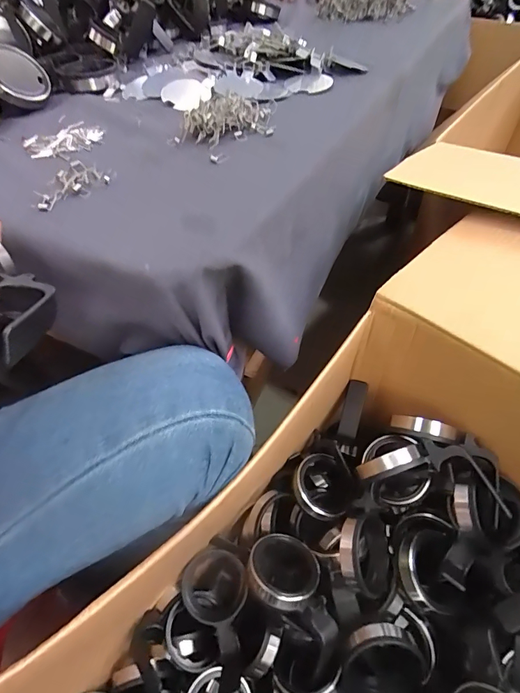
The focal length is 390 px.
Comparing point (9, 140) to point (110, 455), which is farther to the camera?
point (9, 140)

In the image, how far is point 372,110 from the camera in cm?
46.7

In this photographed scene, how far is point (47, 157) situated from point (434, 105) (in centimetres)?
86.6

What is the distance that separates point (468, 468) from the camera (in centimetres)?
37.7

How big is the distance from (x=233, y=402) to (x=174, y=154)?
0.24 metres

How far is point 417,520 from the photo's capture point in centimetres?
40.8

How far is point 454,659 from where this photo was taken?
363 millimetres

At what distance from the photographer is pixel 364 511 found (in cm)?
37.7

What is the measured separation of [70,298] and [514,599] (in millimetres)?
434

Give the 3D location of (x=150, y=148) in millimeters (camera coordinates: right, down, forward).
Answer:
(-102, -185, 367)

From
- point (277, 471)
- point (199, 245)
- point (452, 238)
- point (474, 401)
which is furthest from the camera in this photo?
point (277, 471)

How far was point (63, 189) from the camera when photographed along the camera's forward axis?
0.32 meters

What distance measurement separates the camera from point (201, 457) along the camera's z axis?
0.848 ft

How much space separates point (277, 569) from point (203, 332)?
27.7 centimetres

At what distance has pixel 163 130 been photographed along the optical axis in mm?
392

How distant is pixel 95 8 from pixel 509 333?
0.78 meters

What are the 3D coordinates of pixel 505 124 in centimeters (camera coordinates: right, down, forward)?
(57.5, -52.1, 92.4)

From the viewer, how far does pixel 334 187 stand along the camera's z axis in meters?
0.40

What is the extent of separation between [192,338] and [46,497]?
0.14 meters

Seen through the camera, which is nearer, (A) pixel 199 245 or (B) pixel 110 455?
(B) pixel 110 455

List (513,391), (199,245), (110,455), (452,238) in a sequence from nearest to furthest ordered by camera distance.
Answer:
1. (110,455)
2. (199,245)
3. (513,391)
4. (452,238)

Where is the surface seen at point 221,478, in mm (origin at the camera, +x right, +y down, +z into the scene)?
(-27, 92, 274)

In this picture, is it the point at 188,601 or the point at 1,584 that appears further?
the point at 188,601
